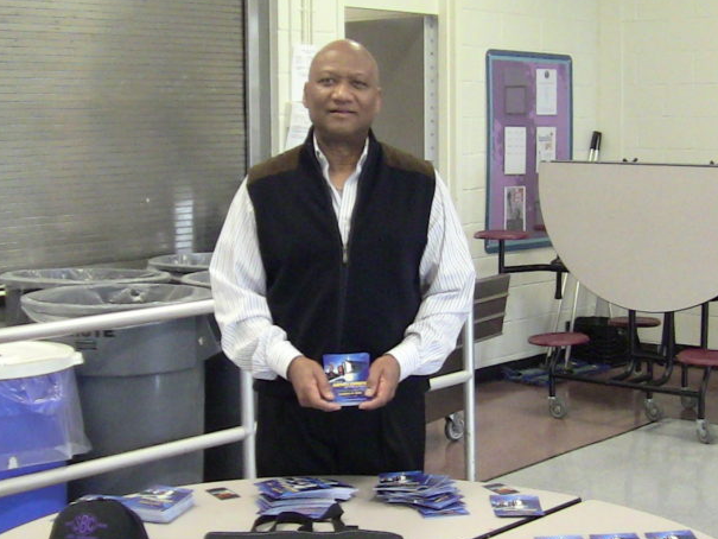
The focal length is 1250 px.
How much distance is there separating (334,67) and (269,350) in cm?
54

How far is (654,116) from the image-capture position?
7.11 m

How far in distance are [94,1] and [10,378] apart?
1853 mm

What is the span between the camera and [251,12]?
5258 mm

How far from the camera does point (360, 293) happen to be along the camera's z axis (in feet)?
7.83

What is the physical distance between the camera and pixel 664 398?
636cm

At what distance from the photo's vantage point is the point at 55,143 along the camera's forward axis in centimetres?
465

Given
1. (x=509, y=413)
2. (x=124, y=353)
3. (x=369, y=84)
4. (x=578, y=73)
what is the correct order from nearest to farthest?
(x=369, y=84)
(x=124, y=353)
(x=509, y=413)
(x=578, y=73)

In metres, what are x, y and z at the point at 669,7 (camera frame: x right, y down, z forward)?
(1.74, -1.47, 6.98)

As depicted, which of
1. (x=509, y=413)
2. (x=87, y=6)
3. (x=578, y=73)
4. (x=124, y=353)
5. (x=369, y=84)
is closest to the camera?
(x=369, y=84)

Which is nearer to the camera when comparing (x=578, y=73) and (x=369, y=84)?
(x=369, y=84)

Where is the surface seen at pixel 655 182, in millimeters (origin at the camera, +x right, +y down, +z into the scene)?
(1340, -394, 5615)

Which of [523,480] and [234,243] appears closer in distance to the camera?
[234,243]

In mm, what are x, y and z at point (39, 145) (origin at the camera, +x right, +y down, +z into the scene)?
(-1167, -454, 4601)

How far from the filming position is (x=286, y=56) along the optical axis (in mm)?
5253

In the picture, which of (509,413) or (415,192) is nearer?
(415,192)

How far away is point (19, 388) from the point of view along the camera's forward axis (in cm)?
347

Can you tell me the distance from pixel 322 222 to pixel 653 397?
4178 millimetres

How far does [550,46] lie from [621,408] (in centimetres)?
208

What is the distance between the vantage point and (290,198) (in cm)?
241

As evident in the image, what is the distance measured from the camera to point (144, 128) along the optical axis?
4970 millimetres

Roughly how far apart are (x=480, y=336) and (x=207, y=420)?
1.73m

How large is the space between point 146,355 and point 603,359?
366 centimetres
